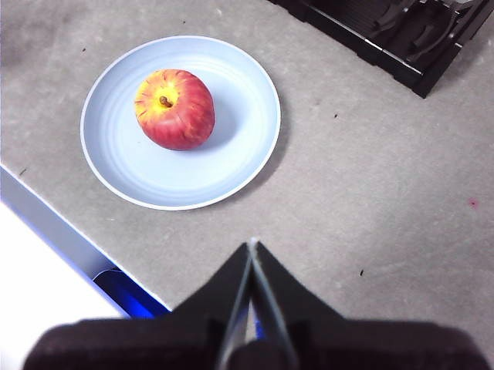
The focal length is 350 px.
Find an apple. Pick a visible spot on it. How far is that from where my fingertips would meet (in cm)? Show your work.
Where the fingertips would meet: pixel (252, 251), depth ≈ 13.4 cm
Apple: pixel (174, 107), depth ≈ 30.9 cm
Forward = object depth - fingertip depth = 30.9 - 13.4 = 17.5 cm
Right of the fingertips ≈ -7.0 cm
Down from the fingertips ≈ -9.4 cm
Distance = √(forward² + right² + down²) = √(17.5² + (-7.0)² + (-9.4)²) = 21.1 cm
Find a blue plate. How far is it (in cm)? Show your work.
Location: (153, 176)
Edges: (81, 123), (279, 123)
Size in the image = 279 - 81 = 198 px
Physical size ≈ 19.6 cm
Depth = focal length · physical size / size in the image = 350 · 19.6 / 198 = 34.6 cm
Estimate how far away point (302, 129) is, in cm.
37.1
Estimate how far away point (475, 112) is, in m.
0.37
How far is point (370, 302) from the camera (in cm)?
30.9
